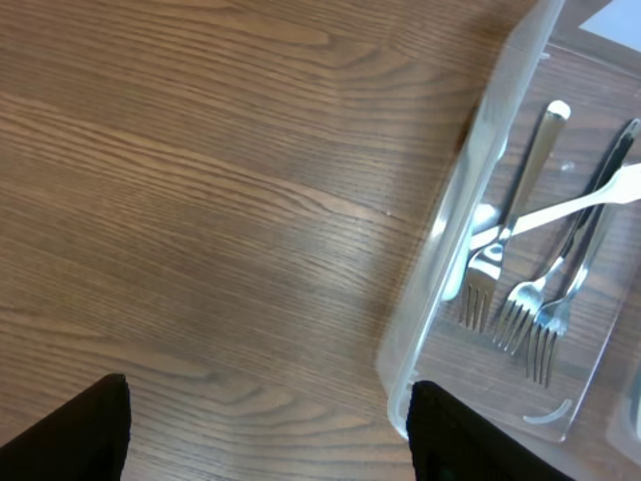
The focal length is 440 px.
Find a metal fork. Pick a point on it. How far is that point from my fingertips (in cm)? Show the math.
Where the fingertips would meet: at (266, 395), depth ≈ 9.5 cm
Metal fork: at (485, 262), depth ≈ 33.9 cm
Forward = object depth − fingertip depth = 33.9 − 9.5 = 24.4 cm
Right of the fingertips ≈ 16.9 cm
Down from the fingertips ≈ -1.8 cm
Straight-line distance = √(forward² + right² + down²) = √(24.4² + 16.9² + (-1.8)²) = 29.7 cm
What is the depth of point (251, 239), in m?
0.345
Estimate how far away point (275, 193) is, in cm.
34.5
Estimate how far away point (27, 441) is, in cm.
6.4
